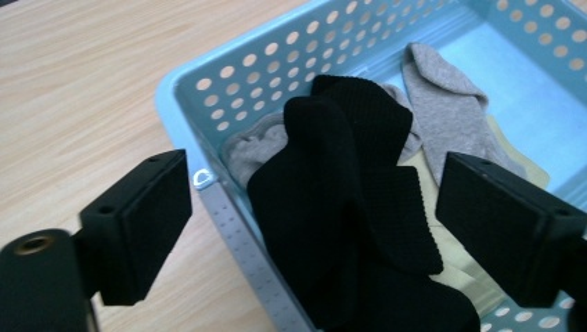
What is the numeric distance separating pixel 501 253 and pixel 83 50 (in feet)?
1.087

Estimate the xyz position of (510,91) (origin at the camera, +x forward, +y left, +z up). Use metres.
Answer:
(0.249, -0.181, 0.062)

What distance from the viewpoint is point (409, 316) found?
0.503 feet

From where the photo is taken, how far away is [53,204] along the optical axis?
0.217 metres

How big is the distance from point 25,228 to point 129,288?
0.687 ft

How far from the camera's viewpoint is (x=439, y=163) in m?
0.213

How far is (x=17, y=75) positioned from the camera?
257 mm

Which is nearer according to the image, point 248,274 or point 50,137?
point 248,274

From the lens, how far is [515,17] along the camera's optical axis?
0.828 ft

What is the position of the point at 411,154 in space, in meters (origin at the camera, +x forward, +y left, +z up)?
(0.220, -0.087, 0.009)

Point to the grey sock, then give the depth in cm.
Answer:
[445,112], 22.6 cm

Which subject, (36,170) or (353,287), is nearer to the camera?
(353,287)

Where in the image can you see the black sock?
[346,208]

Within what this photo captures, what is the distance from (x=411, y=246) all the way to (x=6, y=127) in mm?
320

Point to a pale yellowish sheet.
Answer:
(463, 277)

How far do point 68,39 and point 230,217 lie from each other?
0.264 metres

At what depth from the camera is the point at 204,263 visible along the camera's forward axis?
8.00 inches

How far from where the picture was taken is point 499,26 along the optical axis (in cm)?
26.7

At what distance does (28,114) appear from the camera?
244 millimetres

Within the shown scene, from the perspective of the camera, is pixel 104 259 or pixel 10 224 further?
pixel 10 224
